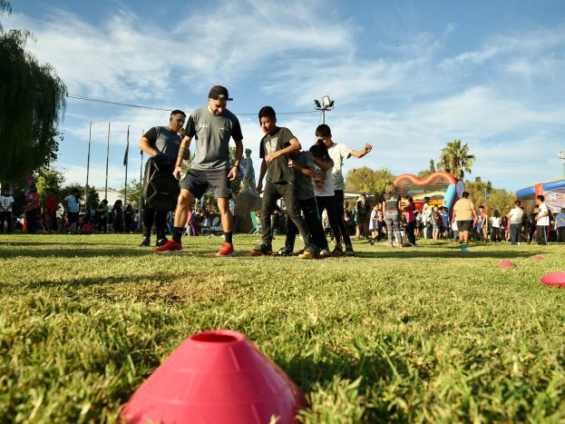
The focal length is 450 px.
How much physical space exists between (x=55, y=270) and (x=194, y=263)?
4.16 ft

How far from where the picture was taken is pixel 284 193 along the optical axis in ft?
20.5

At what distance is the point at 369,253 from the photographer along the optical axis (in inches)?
330

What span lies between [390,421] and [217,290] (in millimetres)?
1869

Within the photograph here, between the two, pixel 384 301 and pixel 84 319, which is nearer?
pixel 84 319

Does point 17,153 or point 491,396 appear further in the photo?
point 17,153

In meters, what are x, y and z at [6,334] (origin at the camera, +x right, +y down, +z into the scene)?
(-1.08, 0.48, 1.73)

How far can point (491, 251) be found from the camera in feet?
34.3

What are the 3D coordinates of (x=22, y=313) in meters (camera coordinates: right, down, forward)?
(-1.22, 0.48, 2.08)

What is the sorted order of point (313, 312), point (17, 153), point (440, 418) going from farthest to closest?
1. point (17, 153)
2. point (313, 312)
3. point (440, 418)

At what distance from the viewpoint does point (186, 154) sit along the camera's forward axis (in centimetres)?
615

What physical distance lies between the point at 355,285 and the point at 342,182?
435 cm

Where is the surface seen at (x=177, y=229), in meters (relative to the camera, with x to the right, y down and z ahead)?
(-1.47, 0.24, 6.24)

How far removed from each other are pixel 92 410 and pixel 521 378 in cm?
139

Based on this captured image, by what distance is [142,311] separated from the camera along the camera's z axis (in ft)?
7.40

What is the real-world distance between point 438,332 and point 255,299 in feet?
3.64

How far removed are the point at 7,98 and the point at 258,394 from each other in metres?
12.5

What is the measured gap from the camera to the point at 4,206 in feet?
51.8

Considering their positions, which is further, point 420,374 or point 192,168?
point 192,168

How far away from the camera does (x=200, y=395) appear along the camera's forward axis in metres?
1.08

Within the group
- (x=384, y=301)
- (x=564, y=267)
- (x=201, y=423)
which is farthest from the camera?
(x=564, y=267)

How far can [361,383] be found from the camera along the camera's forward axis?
4.92 feet

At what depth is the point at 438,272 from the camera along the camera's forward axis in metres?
4.68
